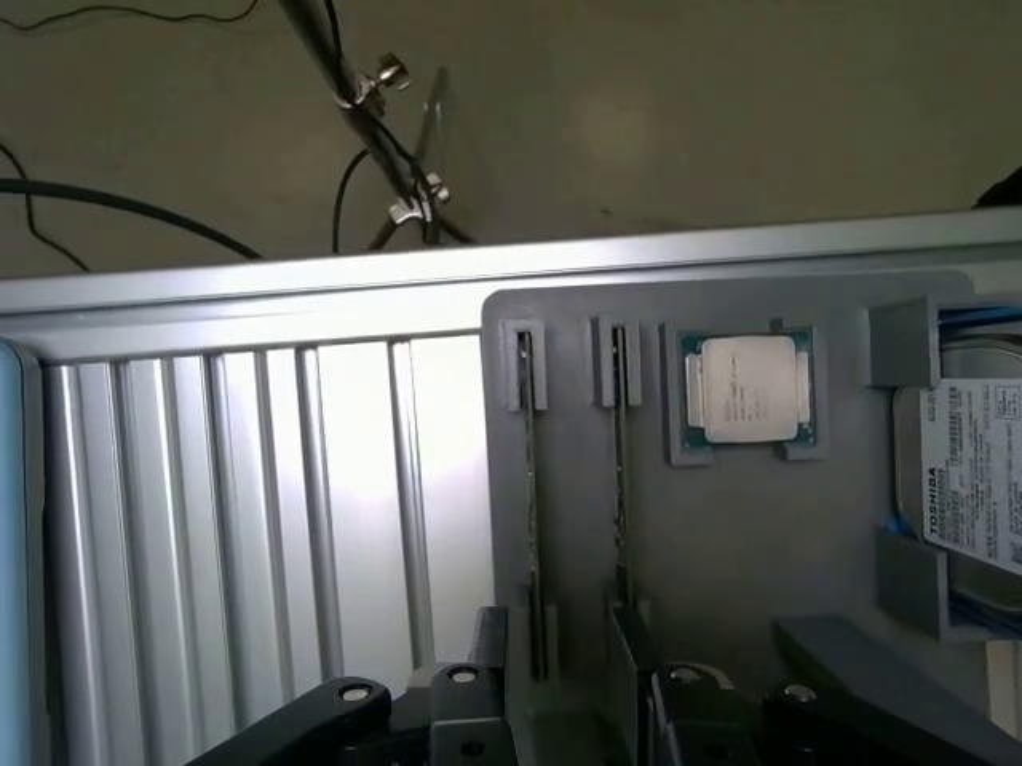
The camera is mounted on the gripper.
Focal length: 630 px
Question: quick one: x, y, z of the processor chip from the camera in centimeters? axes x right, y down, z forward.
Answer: (9.4, -0.3, 24.8)

